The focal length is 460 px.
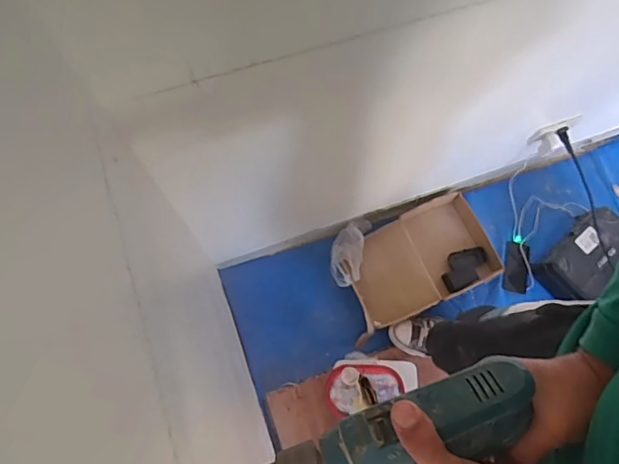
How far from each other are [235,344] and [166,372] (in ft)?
0.682

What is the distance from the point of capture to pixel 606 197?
54.45 inches

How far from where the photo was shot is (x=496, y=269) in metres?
1.297

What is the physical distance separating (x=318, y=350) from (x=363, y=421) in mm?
907

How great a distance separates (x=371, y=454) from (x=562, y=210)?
1281 millimetres

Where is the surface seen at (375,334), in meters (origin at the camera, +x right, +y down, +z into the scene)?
(0.177, 0.277, 1.229)

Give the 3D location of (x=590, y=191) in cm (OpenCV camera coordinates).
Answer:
(84.9, -12.2, 138.3)

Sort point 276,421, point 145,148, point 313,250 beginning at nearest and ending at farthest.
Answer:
1. point 145,148
2. point 276,421
3. point 313,250

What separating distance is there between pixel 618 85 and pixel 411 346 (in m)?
0.776

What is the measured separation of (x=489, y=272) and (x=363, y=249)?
36.9 cm

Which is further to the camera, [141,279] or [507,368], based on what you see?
[141,279]

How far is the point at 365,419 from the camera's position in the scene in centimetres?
36.1

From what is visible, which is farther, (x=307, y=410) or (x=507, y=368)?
(x=307, y=410)

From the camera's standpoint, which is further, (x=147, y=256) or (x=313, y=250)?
(x=313, y=250)

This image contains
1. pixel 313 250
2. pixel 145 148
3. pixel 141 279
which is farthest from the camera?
pixel 313 250

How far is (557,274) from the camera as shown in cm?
120.7

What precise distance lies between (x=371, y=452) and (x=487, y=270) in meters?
1.061

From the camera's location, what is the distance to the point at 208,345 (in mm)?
1144

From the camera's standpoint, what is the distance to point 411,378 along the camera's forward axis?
1.135 m

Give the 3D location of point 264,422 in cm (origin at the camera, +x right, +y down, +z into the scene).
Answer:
(-11.2, 47.7, 114.4)

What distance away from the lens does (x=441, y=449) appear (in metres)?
0.340

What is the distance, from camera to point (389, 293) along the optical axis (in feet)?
4.185

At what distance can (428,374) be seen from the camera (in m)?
1.201
